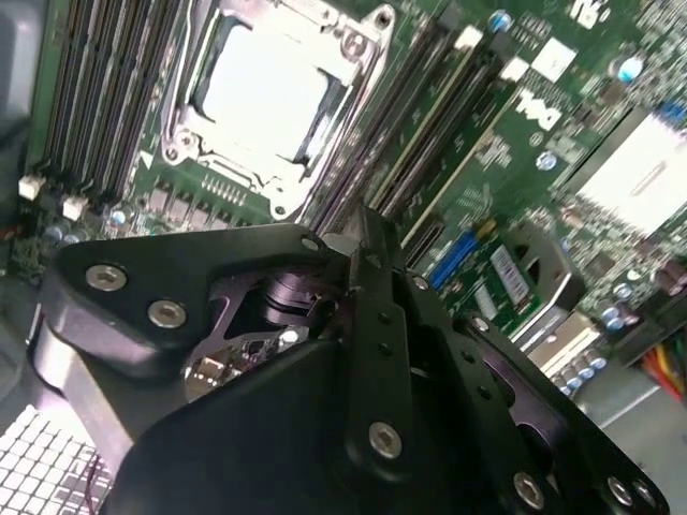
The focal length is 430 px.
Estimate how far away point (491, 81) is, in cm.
16.5
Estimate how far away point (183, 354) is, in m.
0.070
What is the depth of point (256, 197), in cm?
20.6
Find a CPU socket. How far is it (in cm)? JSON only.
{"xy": [275, 79], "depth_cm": 17.0}
